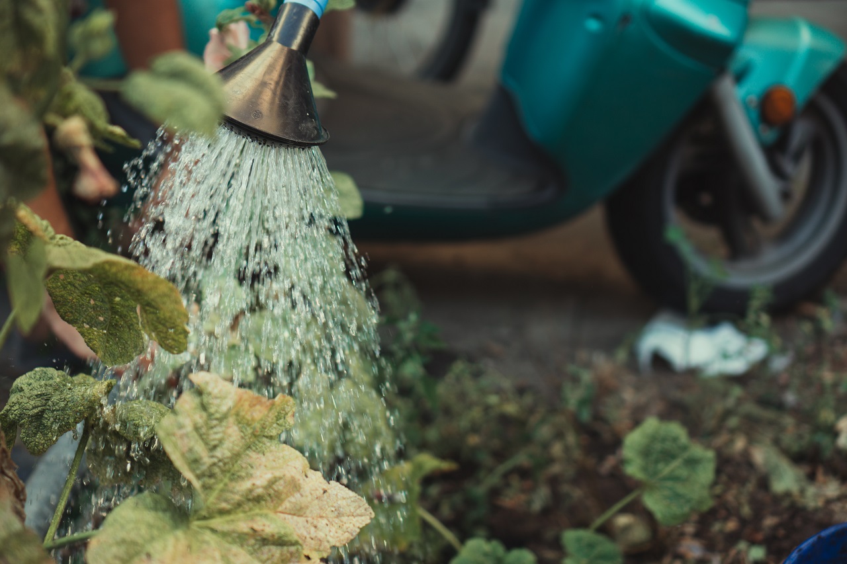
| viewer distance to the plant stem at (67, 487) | 0.86 m |
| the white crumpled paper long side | 0.19 m |
